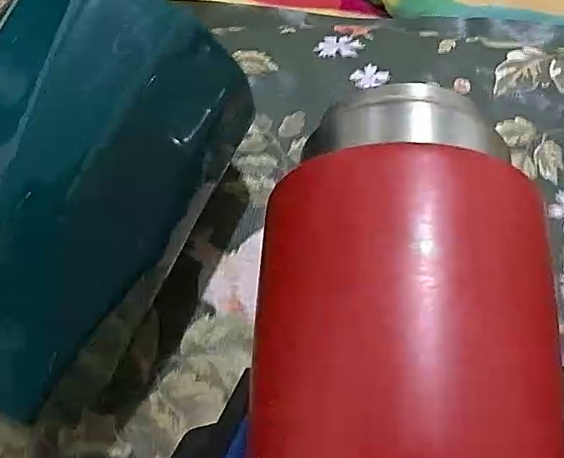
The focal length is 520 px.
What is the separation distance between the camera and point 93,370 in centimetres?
10.9

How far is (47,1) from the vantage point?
92 mm

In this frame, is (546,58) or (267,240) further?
(546,58)

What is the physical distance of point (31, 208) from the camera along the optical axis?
0.09 meters

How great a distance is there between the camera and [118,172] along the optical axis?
0.309 ft

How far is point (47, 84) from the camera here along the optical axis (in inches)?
3.45

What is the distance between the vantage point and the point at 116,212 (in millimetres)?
96

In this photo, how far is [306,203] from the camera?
0.09 metres

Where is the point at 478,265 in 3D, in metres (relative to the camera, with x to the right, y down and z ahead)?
(0.030, 0.006, 0.077)

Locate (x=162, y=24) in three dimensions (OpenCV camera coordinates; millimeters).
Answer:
(-25, -40, 96)

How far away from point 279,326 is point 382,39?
0.12 m

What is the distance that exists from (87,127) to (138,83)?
0.042 feet

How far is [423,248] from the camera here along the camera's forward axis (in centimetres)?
7.8

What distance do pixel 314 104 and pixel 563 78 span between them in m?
0.09

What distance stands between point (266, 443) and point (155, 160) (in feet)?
0.18

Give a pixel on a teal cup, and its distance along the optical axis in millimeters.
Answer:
[65, 208], 89 millimeters

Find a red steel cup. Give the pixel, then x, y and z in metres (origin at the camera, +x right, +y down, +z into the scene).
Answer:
(406,422), at (0.016, 0.027, 0.068)

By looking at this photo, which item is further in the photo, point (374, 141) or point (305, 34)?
point (305, 34)
